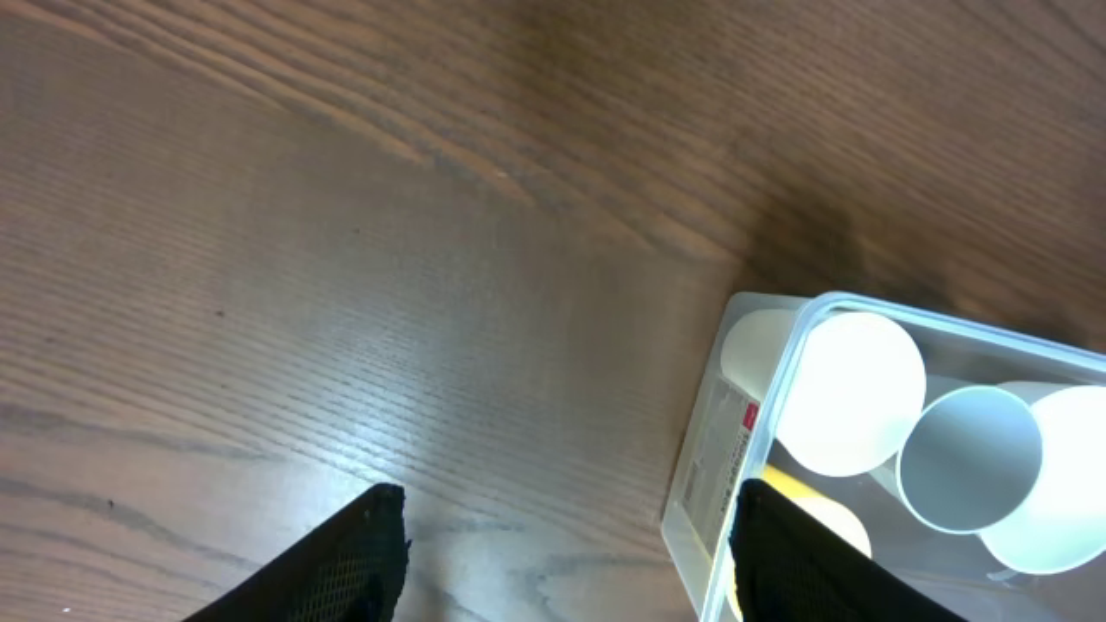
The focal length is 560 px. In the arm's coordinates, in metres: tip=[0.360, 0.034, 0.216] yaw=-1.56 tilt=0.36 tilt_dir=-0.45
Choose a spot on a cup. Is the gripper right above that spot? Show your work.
Cup: at (1046, 538)
Spot straight below the gripper: (489, 316)
Error right in the picture ≈ 0.329 m
Error up in the picture ≈ -0.132 m
Picture right, in the arm's axes = (cos(yaw), sin(yaw)) = (cos(-1.56), sin(-1.56)) = (0.011, -1.000)
Picture up, in the arm's axes = (-sin(yaw), cos(yaw)) = (1.000, 0.011)
Move = error right × picture right + error up × picture up = 0.329 × (0.011, -1.000) + (-0.132) × (1.000, 0.011) = (-0.128, -0.330) m
Goal = tip + move = (0.360, 0.034) + (-0.128, -0.330) = (0.232, -0.296) m
Length of the move = √((-0.128)² + (-0.330)²) = 0.354 m
Lined up (within 0.02 m)? 0.354 ≥ 0.02, so no
